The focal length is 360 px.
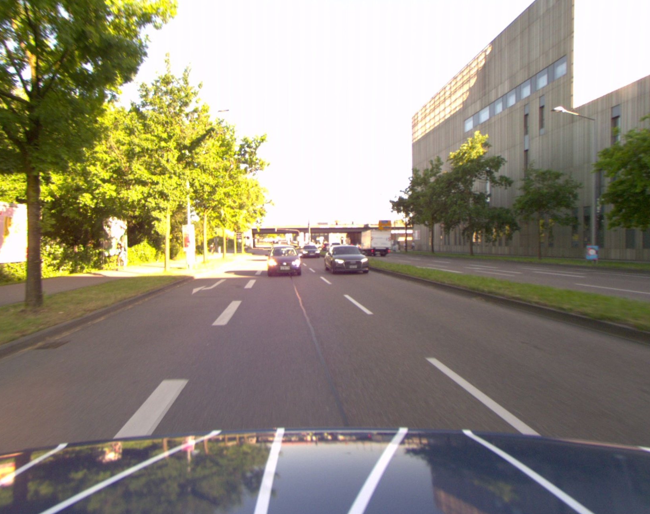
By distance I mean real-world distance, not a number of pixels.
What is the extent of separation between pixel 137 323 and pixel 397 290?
311 inches

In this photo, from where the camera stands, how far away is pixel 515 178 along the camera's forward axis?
146 feet

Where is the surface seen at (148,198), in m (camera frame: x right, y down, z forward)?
(-7.68, -2.50, 14.70)

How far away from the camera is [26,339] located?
5725mm

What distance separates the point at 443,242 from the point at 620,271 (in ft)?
133

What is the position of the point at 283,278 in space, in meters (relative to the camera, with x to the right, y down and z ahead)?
(-2.09, 1.01, 16.85)

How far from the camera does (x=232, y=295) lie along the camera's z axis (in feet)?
38.2

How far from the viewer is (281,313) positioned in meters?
8.74

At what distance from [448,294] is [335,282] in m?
5.10

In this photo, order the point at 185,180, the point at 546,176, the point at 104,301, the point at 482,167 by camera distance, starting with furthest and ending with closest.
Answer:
the point at 482,167
the point at 546,176
the point at 185,180
the point at 104,301

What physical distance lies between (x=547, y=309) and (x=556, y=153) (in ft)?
123

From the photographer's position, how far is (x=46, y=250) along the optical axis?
58.7 feet

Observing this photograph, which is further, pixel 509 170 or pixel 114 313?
pixel 509 170

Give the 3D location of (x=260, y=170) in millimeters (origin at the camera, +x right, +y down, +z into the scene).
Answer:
(-5088, -6553, 26845)

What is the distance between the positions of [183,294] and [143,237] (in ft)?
81.3

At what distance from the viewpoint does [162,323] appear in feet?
24.9

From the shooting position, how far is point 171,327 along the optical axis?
23.8 ft

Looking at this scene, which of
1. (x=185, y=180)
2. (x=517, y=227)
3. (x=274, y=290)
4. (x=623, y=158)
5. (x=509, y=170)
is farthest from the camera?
(x=509, y=170)

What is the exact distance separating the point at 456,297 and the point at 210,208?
822 inches

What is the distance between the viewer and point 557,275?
1880 centimetres

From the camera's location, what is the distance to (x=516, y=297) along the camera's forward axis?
9111mm

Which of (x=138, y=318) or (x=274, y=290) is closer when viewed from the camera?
(x=138, y=318)

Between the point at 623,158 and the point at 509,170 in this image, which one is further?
the point at 509,170
